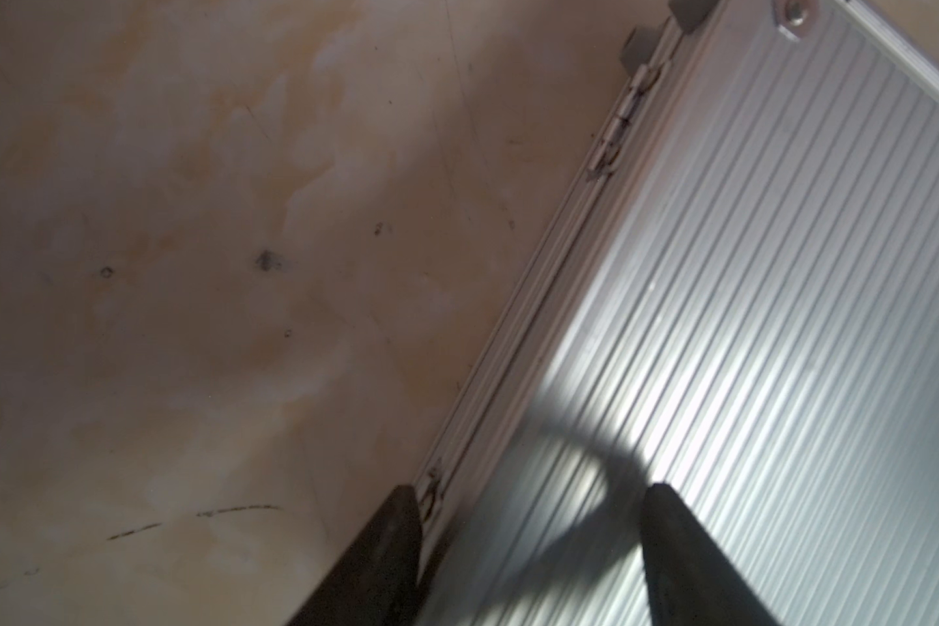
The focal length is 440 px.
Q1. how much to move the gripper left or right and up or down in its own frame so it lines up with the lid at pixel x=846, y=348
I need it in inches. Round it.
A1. It's 3 in right and 1 in up in the gripper's frame.

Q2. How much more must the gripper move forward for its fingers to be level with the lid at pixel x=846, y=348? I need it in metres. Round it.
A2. It's 0.02 m.

